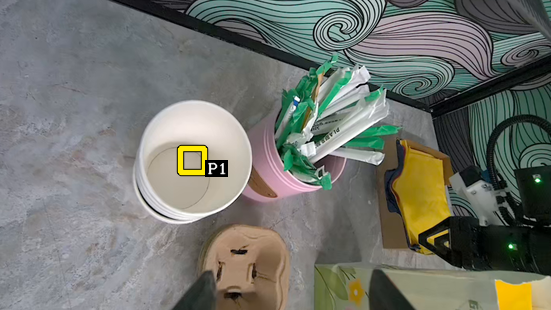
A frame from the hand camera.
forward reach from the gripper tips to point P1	7.2 inches
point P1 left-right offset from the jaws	Left: 4.2 inches
